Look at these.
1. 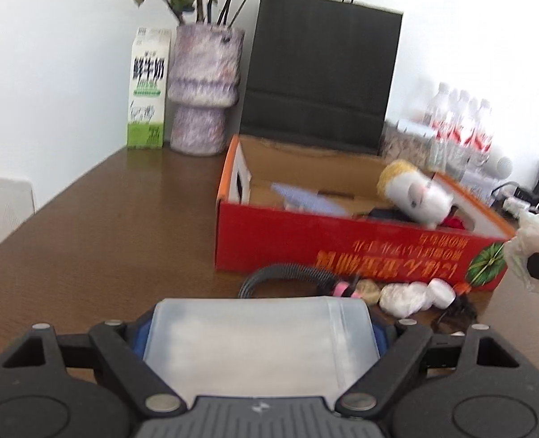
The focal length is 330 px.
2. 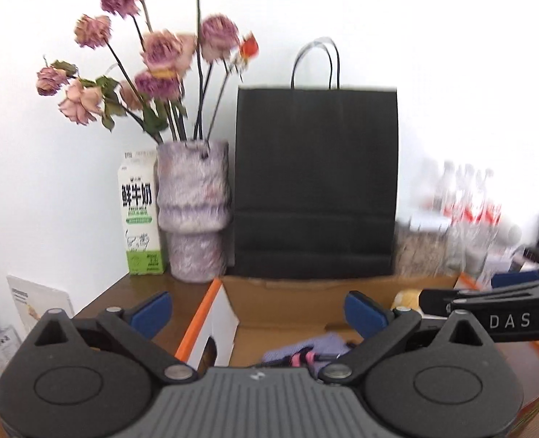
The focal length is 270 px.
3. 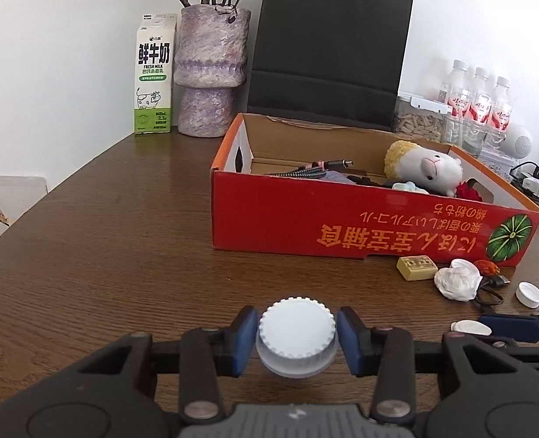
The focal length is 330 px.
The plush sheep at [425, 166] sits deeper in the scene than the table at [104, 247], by 8 cm.
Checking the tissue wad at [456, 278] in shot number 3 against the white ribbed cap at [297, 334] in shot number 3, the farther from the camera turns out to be the tissue wad.
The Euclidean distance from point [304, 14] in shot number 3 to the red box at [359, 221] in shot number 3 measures 41 cm.
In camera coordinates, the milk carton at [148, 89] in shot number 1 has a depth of 56 cm.
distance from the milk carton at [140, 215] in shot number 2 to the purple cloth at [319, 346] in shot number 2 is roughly 37 cm
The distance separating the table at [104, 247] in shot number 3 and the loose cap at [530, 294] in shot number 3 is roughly 40 cm.
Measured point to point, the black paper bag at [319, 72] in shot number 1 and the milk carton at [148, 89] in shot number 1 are 31 cm apart.
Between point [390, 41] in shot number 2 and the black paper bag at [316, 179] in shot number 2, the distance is 36 cm.
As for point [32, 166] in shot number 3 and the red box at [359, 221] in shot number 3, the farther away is point [32, 166] in shot number 3.
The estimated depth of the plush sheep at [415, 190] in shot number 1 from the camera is 35 cm.
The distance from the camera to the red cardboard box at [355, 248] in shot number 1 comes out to 29 cm.
